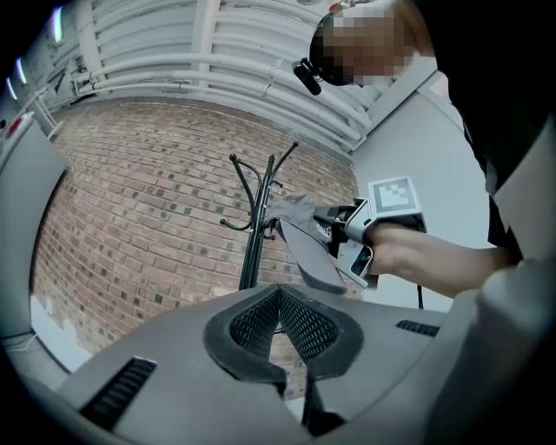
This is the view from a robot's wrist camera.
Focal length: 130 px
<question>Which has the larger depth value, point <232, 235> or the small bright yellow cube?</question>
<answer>No small bright yellow cube in this image.</answer>
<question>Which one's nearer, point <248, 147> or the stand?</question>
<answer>stand</answer>
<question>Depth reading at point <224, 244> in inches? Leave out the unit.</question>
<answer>25.3</answer>
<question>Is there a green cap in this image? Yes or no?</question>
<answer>No.</answer>
